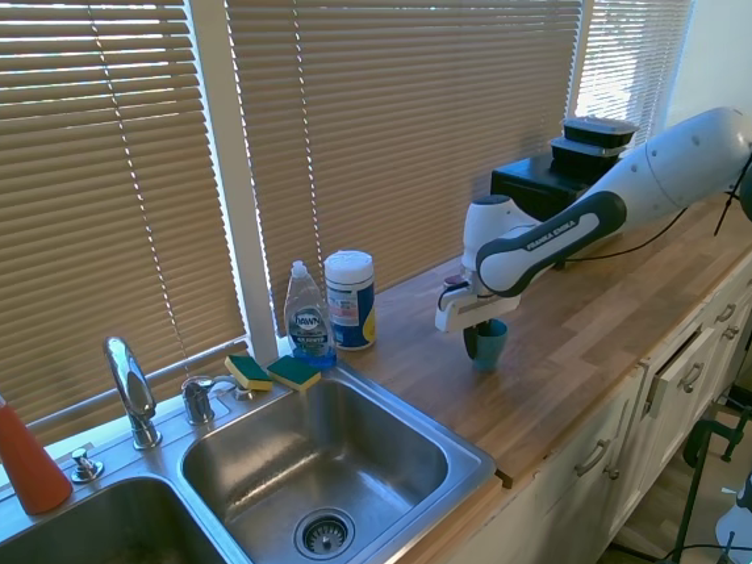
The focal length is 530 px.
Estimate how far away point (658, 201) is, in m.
0.726
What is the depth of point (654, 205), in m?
0.731
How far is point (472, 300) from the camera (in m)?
1.016
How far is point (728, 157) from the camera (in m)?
0.657
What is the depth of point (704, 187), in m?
0.691
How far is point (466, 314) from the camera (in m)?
1.024
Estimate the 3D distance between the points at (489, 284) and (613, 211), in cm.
21.9
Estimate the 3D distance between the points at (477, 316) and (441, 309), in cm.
8.7
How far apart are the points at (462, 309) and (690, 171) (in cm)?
45.3
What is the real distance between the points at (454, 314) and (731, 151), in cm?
50.6
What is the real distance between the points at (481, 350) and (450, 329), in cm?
13.1
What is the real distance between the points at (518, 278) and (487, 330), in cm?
27.1
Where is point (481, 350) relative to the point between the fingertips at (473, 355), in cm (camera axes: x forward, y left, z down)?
-1.2, -1.5, -1.2
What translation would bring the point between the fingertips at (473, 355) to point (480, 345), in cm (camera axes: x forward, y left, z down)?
-2.0, -1.1, -2.4
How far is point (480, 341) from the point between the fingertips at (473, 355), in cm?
4.1
